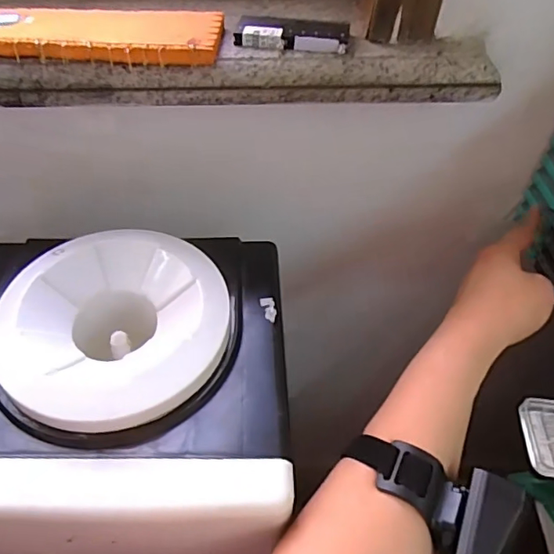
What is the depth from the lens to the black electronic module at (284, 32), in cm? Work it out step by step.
Edge pixels: (234, 31), (349, 38)
Physical size across the view ≈ 9.3 cm
Size in pixels = √((349 - 234)² + (38 - 31)²) = 115 px
Focal length ≈ 520 px
Depth = focal length × physical size / size in pixels = 520 × 9.3 / 115 = 42.1 cm
